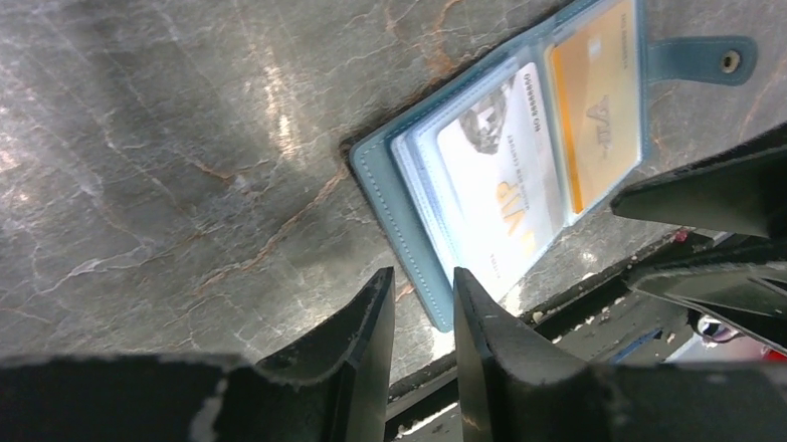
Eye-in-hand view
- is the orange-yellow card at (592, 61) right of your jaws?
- yes
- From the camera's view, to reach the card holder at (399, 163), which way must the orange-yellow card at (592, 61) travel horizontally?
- left
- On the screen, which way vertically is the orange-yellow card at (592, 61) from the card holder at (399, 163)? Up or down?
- up
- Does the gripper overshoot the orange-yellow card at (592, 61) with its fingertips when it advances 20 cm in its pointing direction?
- yes
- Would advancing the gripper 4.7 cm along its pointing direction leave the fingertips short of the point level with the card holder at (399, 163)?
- no
